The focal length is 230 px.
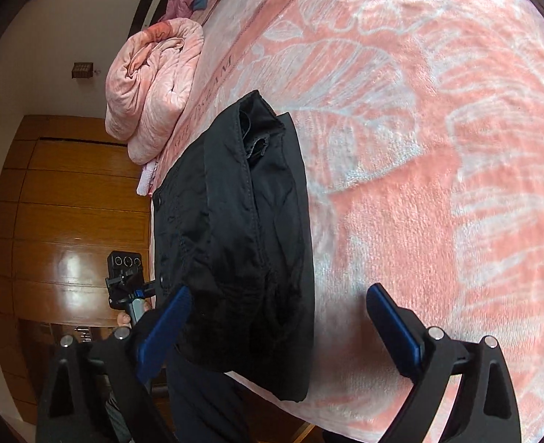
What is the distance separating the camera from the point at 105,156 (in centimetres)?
196.7

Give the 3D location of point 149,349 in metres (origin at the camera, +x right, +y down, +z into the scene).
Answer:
(-0.046, 0.047, 0.064)

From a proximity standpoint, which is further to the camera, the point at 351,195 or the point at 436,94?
the point at 351,195

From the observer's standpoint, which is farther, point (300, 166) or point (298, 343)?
point (300, 166)

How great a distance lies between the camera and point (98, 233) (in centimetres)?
176.9

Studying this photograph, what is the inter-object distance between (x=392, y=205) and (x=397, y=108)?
0.061 metres

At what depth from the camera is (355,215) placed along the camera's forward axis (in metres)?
0.133

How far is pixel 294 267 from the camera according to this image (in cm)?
14.3

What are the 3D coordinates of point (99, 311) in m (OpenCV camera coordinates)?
(-1.656, 0.843, 1.557)

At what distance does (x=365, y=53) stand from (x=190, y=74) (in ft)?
2.617

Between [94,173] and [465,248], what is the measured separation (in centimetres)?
275.5

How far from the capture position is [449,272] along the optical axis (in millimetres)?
82

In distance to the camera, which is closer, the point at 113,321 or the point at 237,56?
the point at 237,56

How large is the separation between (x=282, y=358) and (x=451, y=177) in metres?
0.150

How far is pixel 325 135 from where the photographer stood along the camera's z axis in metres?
0.157

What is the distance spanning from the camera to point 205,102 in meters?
0.461

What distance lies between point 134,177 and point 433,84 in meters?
2.656

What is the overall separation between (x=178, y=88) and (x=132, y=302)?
0.711 meters

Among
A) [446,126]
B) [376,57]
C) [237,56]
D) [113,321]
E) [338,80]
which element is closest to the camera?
[446,126]

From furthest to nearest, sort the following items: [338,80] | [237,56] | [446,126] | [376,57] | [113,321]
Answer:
[113,321] → [237,56] → [338,80] → [376,57] → [446,126]

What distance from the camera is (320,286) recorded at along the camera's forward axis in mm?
150

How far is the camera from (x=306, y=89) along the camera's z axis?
17.7 cm

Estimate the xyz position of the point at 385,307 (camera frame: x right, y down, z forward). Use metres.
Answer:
(0.049, 0.037, 0.085)
